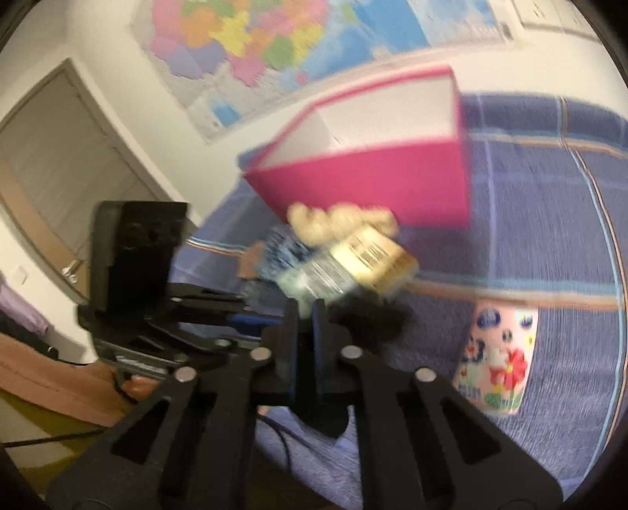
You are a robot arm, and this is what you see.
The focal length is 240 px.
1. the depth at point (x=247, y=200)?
Around 55.4 cm.
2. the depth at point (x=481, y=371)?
Around 15.2 cm.
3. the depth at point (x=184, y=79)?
Around 49.1 cm.
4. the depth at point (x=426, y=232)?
Around 25.7 cm.
